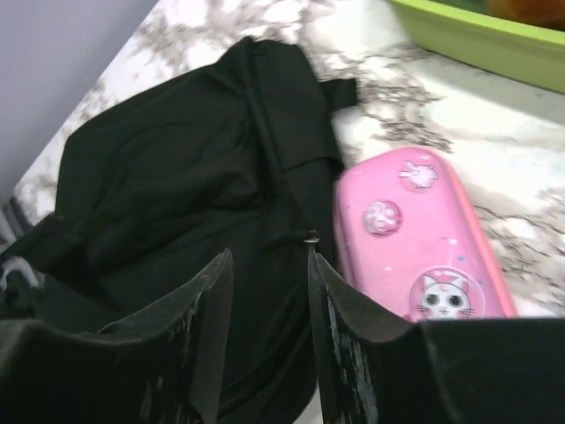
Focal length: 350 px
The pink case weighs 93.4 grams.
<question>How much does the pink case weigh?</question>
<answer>The pink case weighs 93.4 grams.</answer>
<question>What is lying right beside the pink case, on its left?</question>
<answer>The black fabric</answer>
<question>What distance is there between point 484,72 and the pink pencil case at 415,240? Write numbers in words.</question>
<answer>one hundred eighty millimetres</answer>
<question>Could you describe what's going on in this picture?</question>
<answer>A dark gripper reaches in from the bottom of the view over a white and grey marbled surface. Black fabric lies spread out there, along with a pink case decorated with animal faces. Part of a green container shows in the top right corner.</answer>
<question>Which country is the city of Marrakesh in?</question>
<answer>Morocco</answer>
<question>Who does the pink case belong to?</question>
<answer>The photo doesn't show who owns it, so I can't tell.</answer>
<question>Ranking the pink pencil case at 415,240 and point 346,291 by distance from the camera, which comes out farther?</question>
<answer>the pink pencil case at 415,240</answer>
